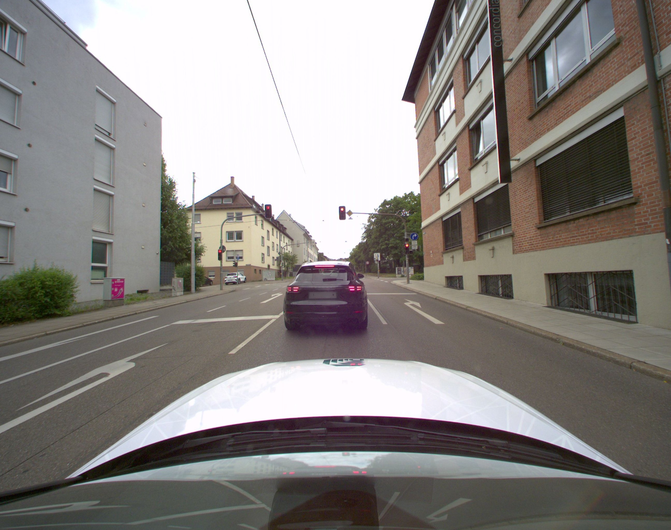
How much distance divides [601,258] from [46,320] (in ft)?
55.1

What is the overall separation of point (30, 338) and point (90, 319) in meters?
1.90

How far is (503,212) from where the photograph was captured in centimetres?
1017

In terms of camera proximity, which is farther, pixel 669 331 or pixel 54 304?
pixel 54 304

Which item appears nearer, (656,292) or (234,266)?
(656,292)

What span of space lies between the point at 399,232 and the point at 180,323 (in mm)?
39478

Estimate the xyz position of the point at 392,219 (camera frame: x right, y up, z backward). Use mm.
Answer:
(8566, 7116, -40821)

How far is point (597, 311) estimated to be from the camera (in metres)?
6.61

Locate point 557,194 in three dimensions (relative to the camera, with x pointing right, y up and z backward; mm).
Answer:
(6585, 2064, -7611)

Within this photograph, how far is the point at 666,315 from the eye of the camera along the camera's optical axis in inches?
197

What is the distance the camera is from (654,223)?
17.1 feet

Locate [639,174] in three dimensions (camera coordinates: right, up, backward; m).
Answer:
(6.47, 1.89, -5.43)

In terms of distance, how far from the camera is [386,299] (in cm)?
1132

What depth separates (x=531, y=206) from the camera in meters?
8.48

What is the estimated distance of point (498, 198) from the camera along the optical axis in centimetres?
1050

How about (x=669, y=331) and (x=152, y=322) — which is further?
(x=152, y=322)

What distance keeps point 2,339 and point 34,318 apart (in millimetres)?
2724

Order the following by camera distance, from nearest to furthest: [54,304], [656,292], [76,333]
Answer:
1. [656,292]
2. [76,333]
3. [54,304]

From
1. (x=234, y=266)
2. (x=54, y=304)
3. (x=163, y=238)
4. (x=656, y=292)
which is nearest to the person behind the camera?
(x=656, y=292)

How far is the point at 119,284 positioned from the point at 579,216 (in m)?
17.4

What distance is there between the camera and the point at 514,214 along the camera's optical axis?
30.6 ft

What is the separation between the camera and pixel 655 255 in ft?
17.0

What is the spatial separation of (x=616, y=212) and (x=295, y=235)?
66.2 metres
